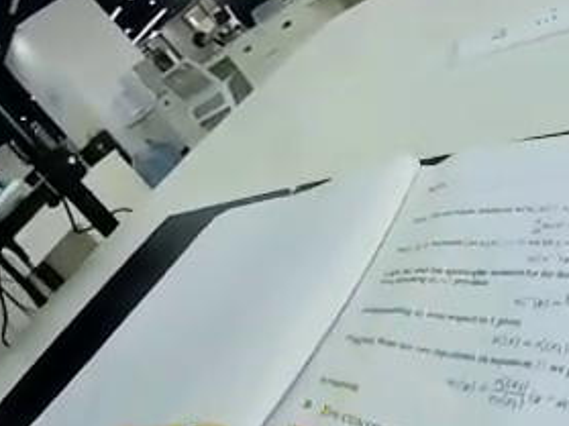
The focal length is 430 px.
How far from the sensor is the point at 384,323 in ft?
0.435

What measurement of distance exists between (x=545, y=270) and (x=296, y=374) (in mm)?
86

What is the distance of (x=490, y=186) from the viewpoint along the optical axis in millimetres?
151

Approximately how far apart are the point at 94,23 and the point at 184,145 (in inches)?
75.68

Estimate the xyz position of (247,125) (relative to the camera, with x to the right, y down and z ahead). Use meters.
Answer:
(-0.045, -0.113, 0.546)

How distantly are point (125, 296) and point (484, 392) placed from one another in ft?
0.932

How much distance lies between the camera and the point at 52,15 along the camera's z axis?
12.889 ft

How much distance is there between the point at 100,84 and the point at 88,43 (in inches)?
22.30

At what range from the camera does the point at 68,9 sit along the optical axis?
4.060 meters

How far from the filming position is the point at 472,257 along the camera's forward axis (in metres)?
0.130

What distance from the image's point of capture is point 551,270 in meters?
0.107

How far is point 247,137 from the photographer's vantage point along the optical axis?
1.613 feet

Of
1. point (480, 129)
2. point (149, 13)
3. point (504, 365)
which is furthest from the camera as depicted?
point (149, 13)

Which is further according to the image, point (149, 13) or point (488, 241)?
point (149, 13)

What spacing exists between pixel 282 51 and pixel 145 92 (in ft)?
5.172

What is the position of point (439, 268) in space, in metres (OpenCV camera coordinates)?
(0.052, 0.017, 0.136)

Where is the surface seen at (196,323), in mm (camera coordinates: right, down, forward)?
(-44, 56, 211)

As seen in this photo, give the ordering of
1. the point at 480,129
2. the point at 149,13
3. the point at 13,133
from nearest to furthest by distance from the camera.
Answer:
the point at 480,129, the point at 13,133, the point at 149,13

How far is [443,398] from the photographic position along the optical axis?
3.84 inches

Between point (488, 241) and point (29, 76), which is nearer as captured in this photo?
point (488, 241)

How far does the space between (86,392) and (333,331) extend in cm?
16.3

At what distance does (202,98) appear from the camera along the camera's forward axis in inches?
126.86

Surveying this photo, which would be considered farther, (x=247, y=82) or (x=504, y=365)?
(x=247, y=82)
